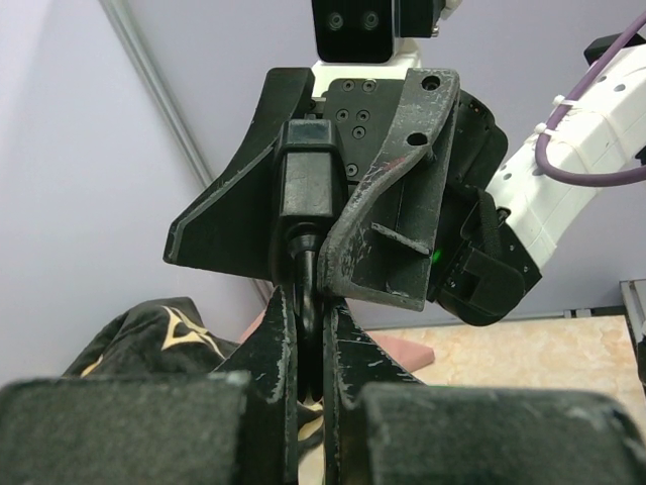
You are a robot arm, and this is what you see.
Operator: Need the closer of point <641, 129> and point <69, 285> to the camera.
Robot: Point <641, 129>.
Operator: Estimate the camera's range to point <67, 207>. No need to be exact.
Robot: 701 millimeters.
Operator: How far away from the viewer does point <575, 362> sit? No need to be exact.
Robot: 631 millimeters.
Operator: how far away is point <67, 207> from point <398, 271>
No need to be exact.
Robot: 701 millimeters.
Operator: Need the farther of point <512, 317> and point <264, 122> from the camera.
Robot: Point <512, 317>.
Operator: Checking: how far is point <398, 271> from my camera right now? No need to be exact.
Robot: 166 millimeters.
